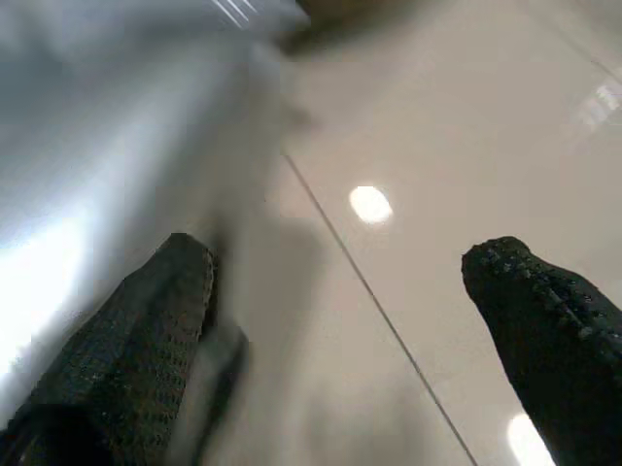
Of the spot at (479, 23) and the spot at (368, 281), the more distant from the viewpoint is the spot at (479, 23).
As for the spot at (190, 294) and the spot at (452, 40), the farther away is the spot at (452, 40).
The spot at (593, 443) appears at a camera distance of 6 centimeters.
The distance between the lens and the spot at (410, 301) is 51 centimeters.
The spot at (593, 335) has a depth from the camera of 6 centimeters.
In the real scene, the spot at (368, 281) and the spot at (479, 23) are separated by 63 centimeters, point to point.
